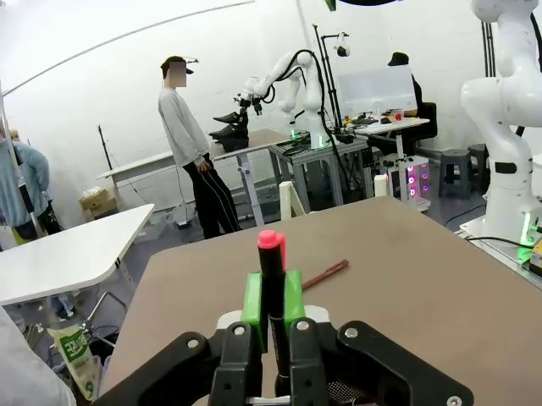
Distance between pixel [528, 176] and pixel [403, 214] please
(Unit: inches) -> 12.7 inches
Using depth, how far is pixel [228, 365] from pixel [213, 46]? (Unit: inches) -> 165.2 inches
What's the z-distance of pixel [213, 46] from the camera? (Unit: inches) -> 141.2 inches
Q: distance between pixel [174, 28] and pixel [500, 313]? (Unit: inches) -> 169.9 inches
Guess how far pixel [403, 214] is from the lens. (Unit: inches) -> 24.4 inches
What's the depth of pixel [188, 131] in this frame? (Unit: inches) -> 87.8 inches
How far off is pixel [500, 313] from whoever took this picture? (Unit: inches) -> 11.6 inches
Depth estimate for pixel [174, 28], please. (Unit: inches) -> 134.4 inches
